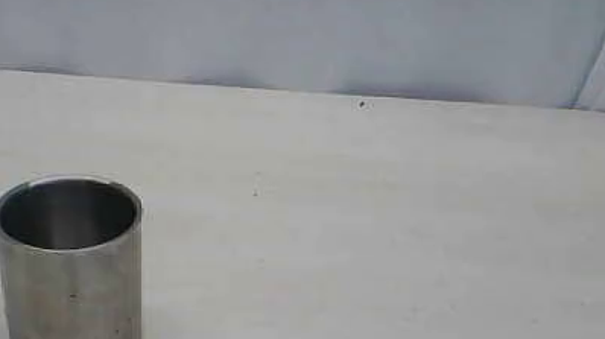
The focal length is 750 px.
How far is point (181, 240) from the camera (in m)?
0.486
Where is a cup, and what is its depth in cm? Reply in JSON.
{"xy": [66, 277], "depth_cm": 33.2}
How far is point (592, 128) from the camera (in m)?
0.665
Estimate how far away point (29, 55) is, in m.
0.676
